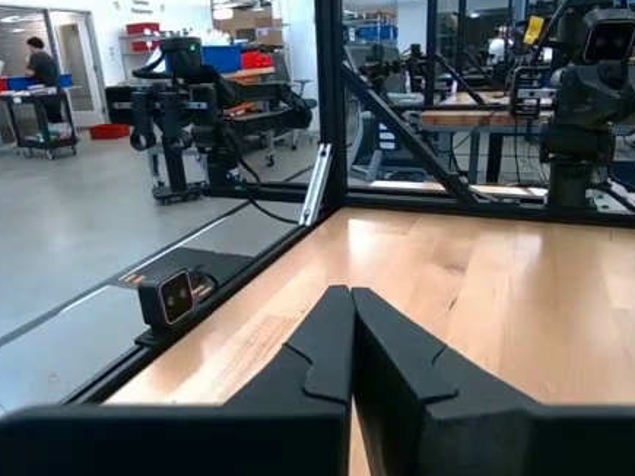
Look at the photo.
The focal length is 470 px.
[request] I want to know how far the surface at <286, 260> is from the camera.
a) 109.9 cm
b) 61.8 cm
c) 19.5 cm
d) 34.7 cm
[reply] b
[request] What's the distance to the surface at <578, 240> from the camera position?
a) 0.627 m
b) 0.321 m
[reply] a
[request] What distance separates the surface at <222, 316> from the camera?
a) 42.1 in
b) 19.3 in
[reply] b
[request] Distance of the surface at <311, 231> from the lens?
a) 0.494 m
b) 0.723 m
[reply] b
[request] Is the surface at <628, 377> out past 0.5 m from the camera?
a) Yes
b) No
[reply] b
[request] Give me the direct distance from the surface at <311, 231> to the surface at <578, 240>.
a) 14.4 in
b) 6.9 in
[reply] a
